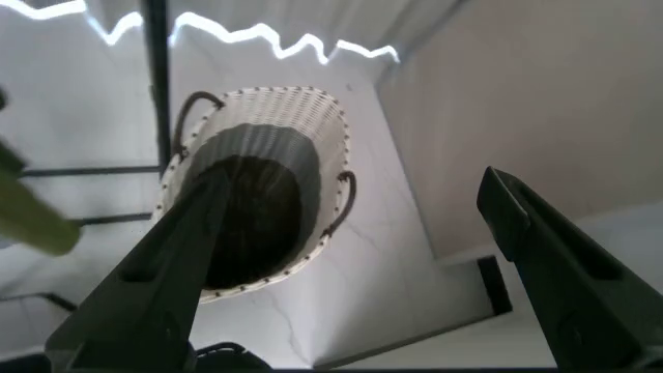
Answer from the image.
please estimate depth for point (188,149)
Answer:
Roughly 0.611 metres
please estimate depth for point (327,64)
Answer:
Roughly 1.442 metres
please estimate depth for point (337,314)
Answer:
Roughly 1.078 metres
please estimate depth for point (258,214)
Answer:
Roughly 1.038 metres
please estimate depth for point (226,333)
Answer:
Roughly 0.933 metres
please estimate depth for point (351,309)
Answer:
Roughly 1.105 metres
